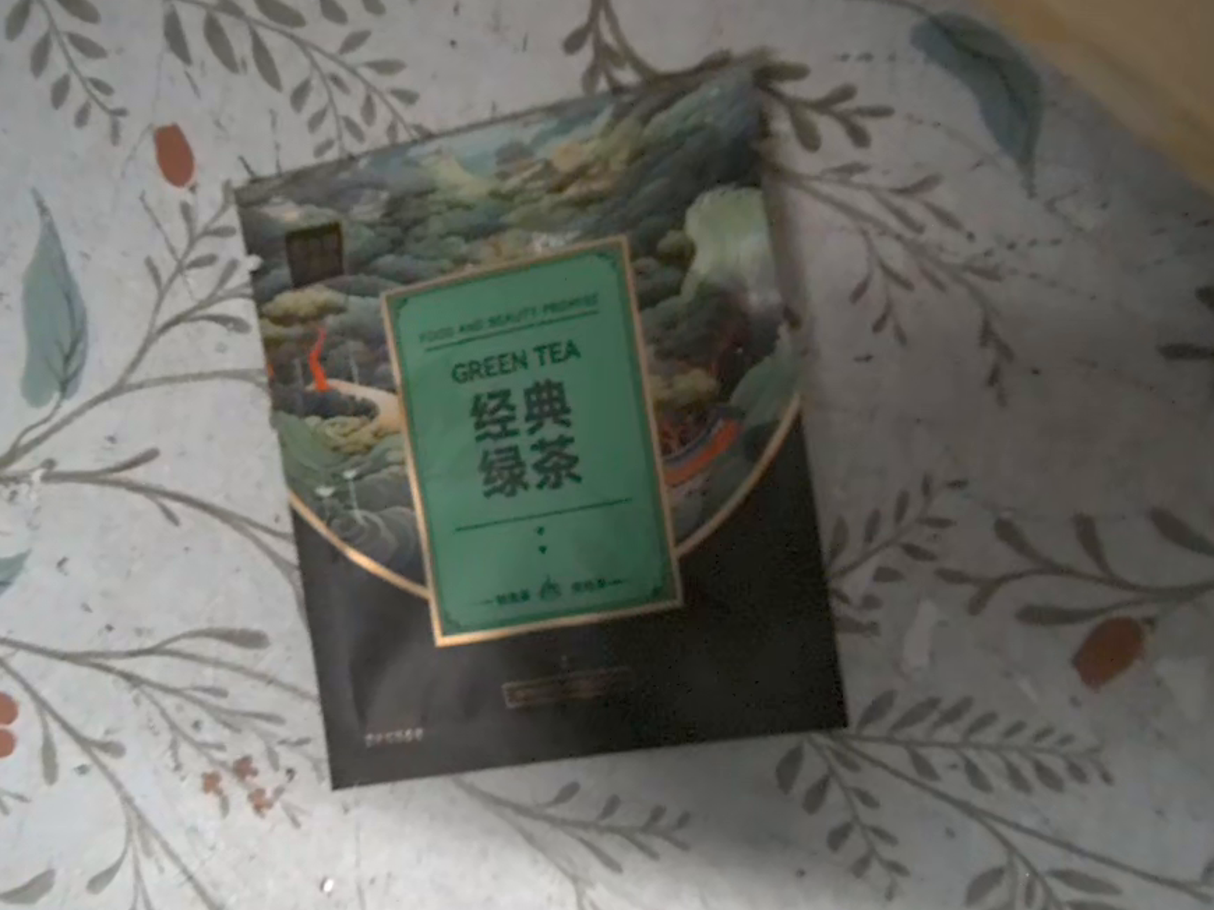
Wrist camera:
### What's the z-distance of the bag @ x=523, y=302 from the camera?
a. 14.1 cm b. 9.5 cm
a

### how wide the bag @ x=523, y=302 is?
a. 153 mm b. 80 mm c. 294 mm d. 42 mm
b

